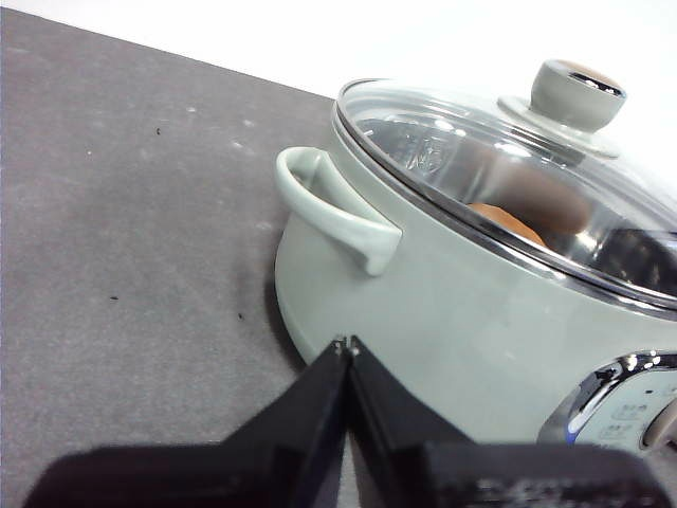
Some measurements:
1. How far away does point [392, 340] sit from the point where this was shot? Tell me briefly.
Roughly 0.215 meters from the viewpoint.
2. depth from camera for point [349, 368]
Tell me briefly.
Maybe 0.110 meters.
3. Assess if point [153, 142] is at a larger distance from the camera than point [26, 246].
Yes
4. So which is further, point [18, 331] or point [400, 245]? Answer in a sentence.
My answer is point [18, 331].
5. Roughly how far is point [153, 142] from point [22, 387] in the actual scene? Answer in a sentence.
I'd say 0.277 meters.
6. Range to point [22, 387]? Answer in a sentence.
The camera is 0.215 meters from point [22, 387].
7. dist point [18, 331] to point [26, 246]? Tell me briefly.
Looks like 0.069 meters.
